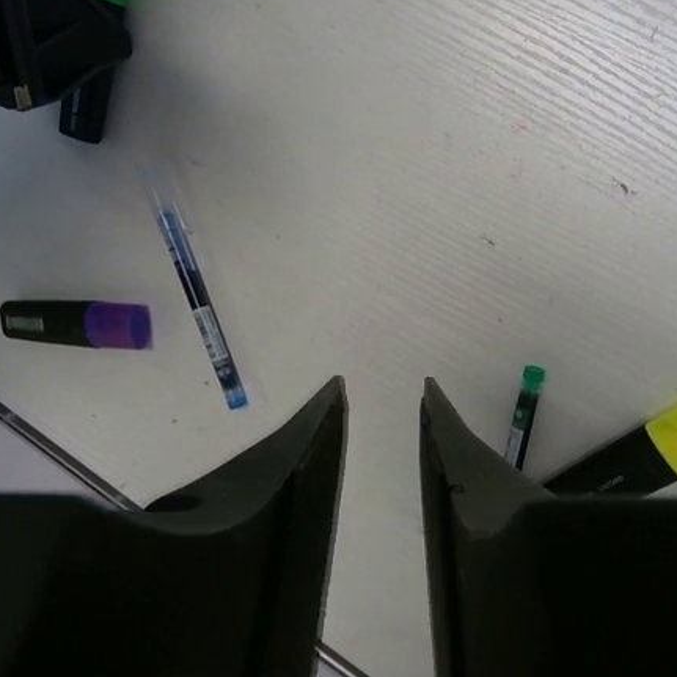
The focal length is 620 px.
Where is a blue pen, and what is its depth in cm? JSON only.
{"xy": [159, 182], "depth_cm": 33.0}
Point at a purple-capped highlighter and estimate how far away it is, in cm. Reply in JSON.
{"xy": [79, 324], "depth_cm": 34.5}
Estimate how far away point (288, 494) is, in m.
0.086
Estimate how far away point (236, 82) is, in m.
0.305
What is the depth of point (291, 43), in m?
0.292
